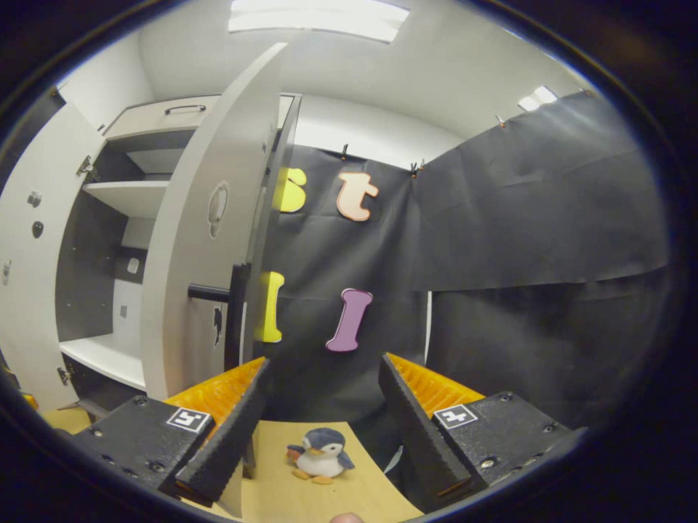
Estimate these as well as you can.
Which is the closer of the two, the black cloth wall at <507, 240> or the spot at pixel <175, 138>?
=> The spot at pixel <175, 138>
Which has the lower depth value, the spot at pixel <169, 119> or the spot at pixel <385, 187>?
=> The spot at pixel <169, 119>
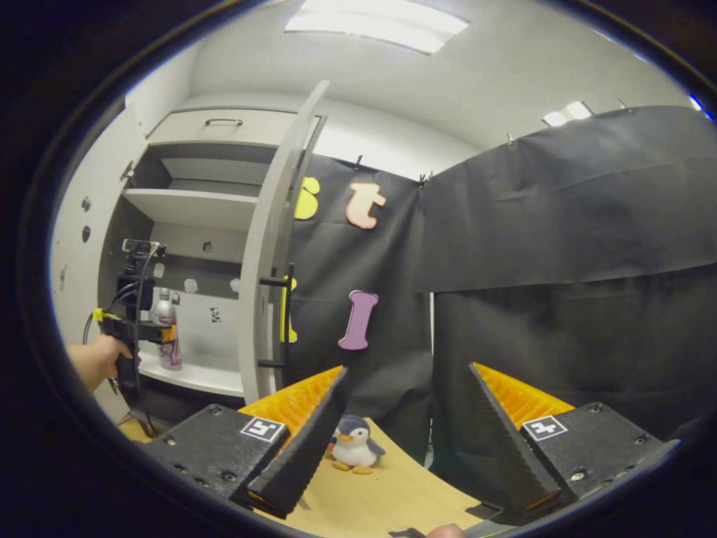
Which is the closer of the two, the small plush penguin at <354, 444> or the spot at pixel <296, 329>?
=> The small plush penguin at <354, 444>
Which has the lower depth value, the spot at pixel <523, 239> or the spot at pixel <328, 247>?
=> The spot at pixel <523, 239>
